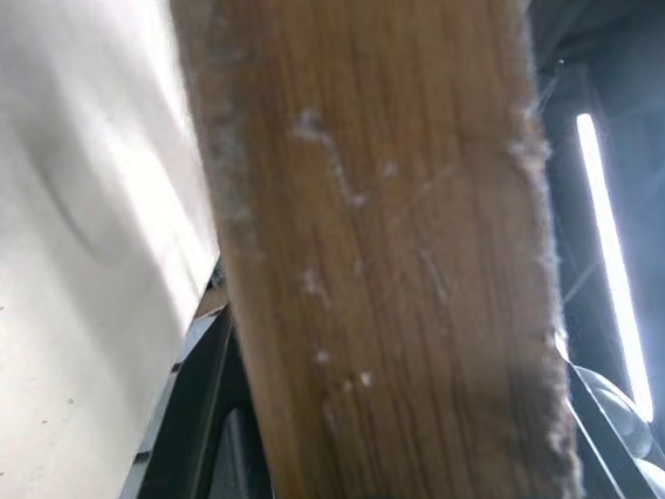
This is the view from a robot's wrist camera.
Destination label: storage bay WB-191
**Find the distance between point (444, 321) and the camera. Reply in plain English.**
Estimated at 2.4 inches.

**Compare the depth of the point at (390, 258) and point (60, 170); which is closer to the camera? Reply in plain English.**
That's the point at (390, 258).

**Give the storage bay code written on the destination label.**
The storage bay code is WB-191.

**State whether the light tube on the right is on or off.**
Switched on

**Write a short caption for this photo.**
Close-up of a scuffed wood-grain board

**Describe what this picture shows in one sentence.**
A worn, scuffed piece of brown wood-grain material fills the middle of the view, with a pale surface on the left and a bright light tube against a dark background on the right.

